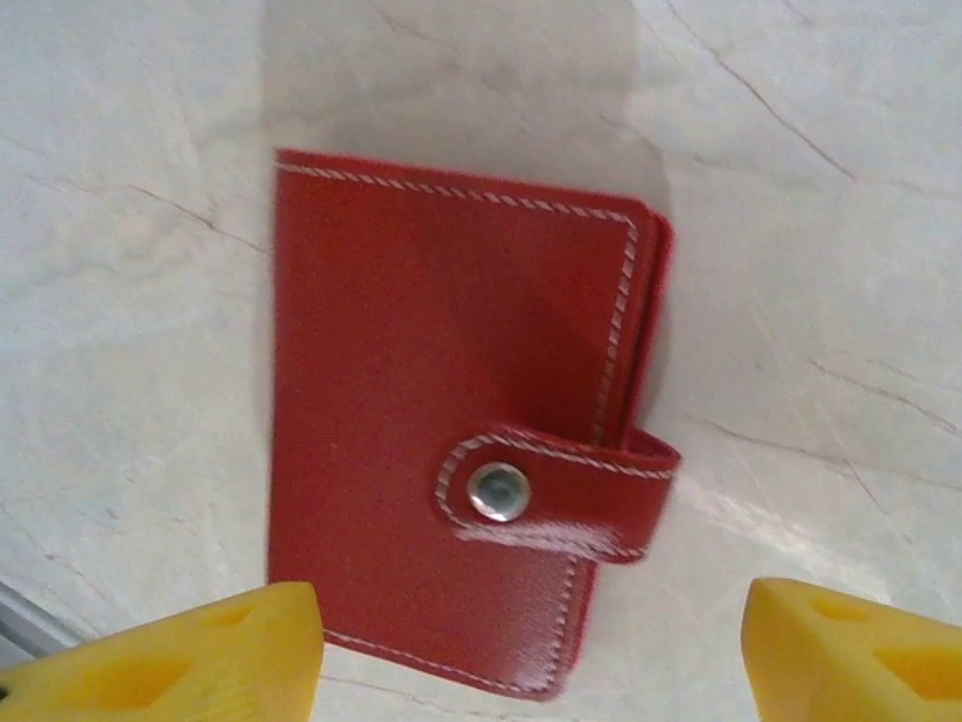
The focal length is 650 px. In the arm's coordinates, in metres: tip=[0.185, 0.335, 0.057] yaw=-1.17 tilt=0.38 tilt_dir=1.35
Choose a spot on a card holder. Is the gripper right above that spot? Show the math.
Card holder: pixel (463, 465)
Going straight down, the gripper lands at: (566, 544)
Gap right in the image: about -0.015 m
Gap up in the image: about 0.015 m
Image right, in the arm's axes = (cos(yaw), sin(yaw)) = (cos(-1.17), sin(-1.17)) = (0.390, -0.921)
Image up, in the arm's axes = (-sin(yaw), cos(yaw)) = (0.921, 0.390)
Move = gap right * image right + gap up * image up = -0.015 * (0.390, -0.921) + 0.015 * (0.921, 0.390) = (0.008, 0.020) m
New position = tip + move = (0.185, 0.335) + (0.008, 0.020) = (0.193, 0.355) m
Length of the move = sqrt(0.008^2 + 0.020^2) = 0.022 m
Lined up (within 0.02 m)? 0.022 >= 0.02, so no
